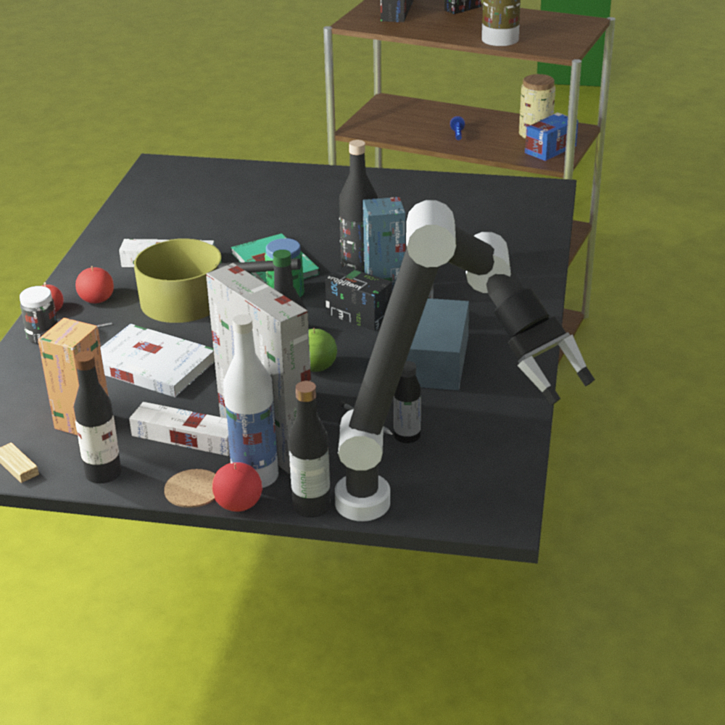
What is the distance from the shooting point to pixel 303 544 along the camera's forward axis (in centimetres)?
297.9

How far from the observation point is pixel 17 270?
405.5 cm

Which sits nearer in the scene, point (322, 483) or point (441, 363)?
point (322, 483)

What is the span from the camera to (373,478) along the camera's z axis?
204.5 cm

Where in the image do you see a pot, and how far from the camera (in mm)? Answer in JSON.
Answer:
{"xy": [183, 266], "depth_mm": 2682}

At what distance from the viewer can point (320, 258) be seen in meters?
2.769

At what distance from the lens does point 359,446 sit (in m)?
1.988

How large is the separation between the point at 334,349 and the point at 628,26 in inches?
151.54

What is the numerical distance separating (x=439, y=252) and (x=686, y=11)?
454.2 cm

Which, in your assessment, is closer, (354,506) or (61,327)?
(354,506)

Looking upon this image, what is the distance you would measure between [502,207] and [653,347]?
0.891 m

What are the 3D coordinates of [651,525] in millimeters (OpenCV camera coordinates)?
(662, 373, 3012)

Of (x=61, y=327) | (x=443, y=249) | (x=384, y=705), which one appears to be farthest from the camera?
(x=384, y=705)

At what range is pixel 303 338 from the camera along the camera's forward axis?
2.050 metres

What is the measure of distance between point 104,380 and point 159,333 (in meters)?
0.241

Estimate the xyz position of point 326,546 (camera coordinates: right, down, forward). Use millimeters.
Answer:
(-81, 416, 2974)

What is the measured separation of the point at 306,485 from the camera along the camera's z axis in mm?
2039

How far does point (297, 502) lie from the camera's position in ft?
6.785
